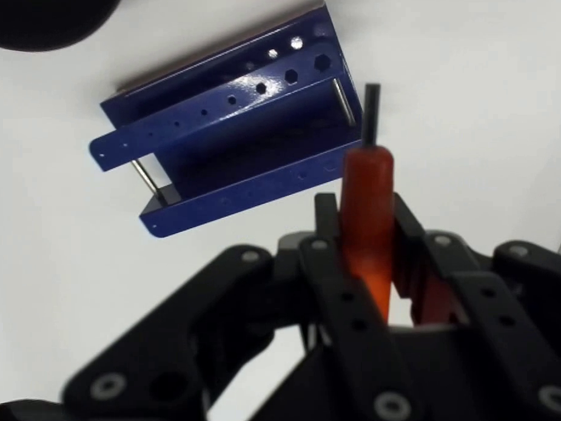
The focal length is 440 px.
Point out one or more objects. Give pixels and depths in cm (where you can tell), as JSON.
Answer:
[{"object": "dark blue slotted rack", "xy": [227, 113]}, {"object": "bowl", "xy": [26, 23]}, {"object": "orange handle", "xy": [368, 186], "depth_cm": 14.1}]

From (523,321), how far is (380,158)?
0.228 ft

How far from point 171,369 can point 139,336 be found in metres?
0.01

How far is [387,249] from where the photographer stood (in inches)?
5.69

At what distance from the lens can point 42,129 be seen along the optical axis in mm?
429

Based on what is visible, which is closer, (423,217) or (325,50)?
(325,50)

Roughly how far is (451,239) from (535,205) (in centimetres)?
31.9

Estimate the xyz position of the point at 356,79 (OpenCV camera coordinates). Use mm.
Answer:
(63, -109, 367)

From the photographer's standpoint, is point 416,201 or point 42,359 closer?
point 416,201

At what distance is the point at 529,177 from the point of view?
1.265 ft

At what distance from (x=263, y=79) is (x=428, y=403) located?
10.72 inches

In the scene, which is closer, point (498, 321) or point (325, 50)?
point (498, 321)

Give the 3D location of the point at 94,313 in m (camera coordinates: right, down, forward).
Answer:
(-0.219, 0.122, 0.534)

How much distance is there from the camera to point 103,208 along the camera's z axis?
1.517ft

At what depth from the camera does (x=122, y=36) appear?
1.258 feet

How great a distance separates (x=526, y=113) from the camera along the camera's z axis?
360 millimetres

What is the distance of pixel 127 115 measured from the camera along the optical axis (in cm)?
36.9

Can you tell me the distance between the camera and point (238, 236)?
0.46 metres
